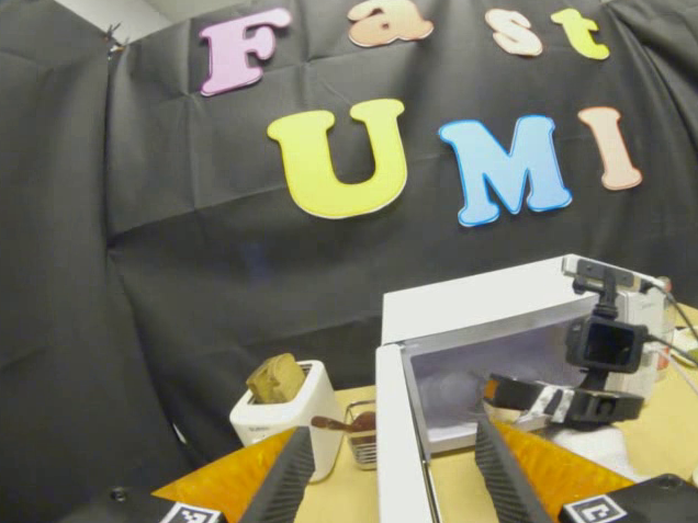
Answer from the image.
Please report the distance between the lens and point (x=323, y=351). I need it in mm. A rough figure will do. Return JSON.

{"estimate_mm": 849}

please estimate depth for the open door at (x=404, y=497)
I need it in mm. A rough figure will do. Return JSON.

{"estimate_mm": 173}

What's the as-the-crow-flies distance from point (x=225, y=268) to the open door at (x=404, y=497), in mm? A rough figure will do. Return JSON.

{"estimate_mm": 751}

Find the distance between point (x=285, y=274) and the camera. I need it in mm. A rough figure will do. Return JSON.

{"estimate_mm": 840}

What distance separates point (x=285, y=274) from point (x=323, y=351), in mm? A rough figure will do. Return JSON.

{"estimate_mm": 236}

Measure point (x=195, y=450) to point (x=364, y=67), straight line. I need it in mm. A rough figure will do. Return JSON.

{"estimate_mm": 1383}

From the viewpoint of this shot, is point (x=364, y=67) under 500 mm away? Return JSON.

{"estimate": false}

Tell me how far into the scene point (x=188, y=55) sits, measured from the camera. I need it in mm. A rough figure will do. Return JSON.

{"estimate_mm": 856}

